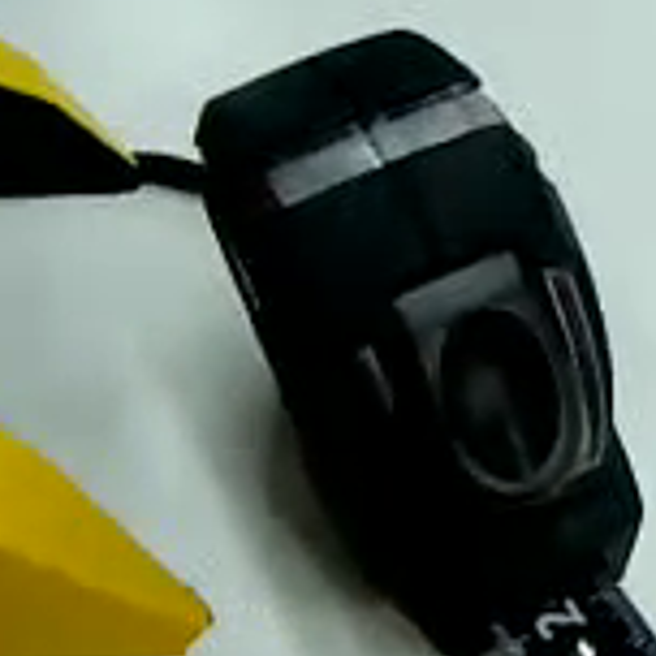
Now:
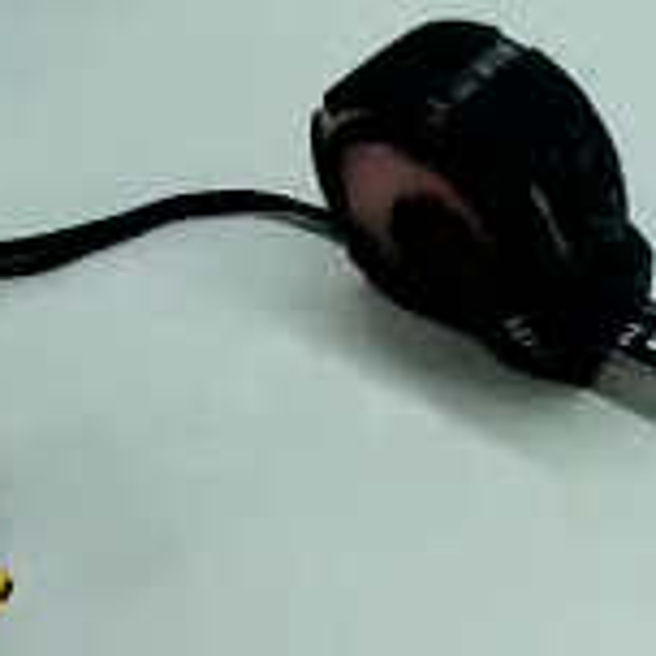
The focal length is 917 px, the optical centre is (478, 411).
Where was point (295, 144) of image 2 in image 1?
hidden
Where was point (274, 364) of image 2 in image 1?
[142, 433]
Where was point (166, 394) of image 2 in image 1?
[23, 416]
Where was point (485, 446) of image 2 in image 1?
out of view
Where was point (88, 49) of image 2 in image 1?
out of view
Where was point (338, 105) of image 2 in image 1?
[218, 137]
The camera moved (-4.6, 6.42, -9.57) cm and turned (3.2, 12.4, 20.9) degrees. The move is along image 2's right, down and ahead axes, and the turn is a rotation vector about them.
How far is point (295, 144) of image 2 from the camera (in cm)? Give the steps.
Match in image 1: hidden, so can't triangulate
Estimated depth: about 33.6 cm
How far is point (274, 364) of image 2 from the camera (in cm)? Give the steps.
Match in image 1: (142, 433)
Lens distortion: too large to triangulate
Estimated depth: about 27.3 cm
